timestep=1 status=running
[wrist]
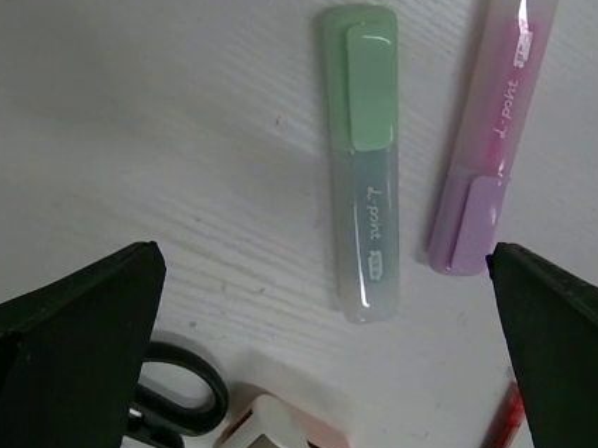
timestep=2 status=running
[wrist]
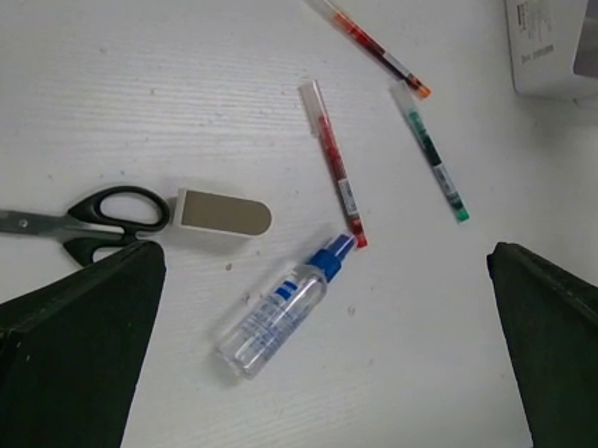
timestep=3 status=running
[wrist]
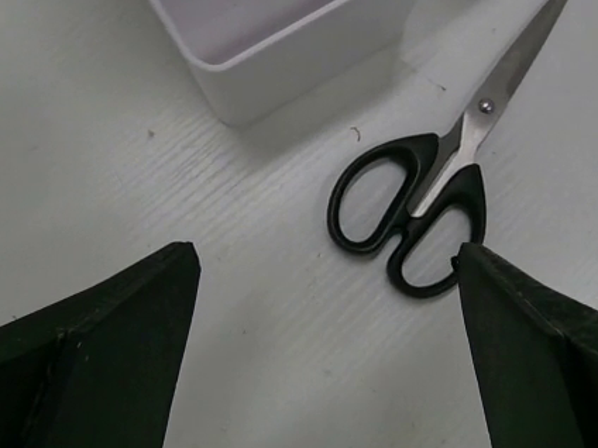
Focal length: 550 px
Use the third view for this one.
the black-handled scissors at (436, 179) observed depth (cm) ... 22.5
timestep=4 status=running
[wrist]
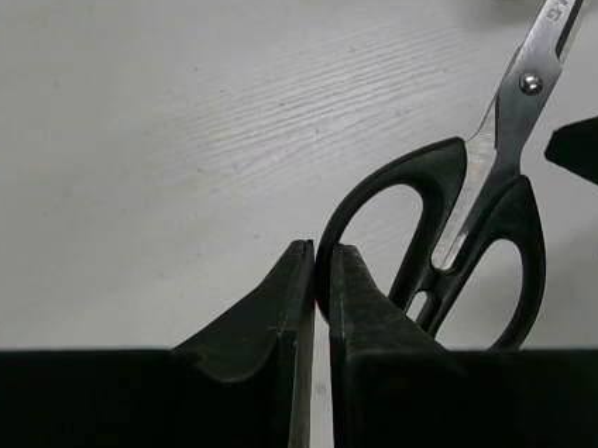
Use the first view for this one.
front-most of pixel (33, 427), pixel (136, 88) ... pixel (33, 427)
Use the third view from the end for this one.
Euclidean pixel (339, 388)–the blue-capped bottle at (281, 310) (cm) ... 9.3
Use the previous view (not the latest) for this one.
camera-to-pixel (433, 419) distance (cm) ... 22.0
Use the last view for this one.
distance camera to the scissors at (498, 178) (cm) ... 15.1
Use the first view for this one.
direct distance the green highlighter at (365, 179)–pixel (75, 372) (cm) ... 11.9
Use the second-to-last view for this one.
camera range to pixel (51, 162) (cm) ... 22.7
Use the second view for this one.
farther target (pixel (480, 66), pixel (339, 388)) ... pixel (480, 66)
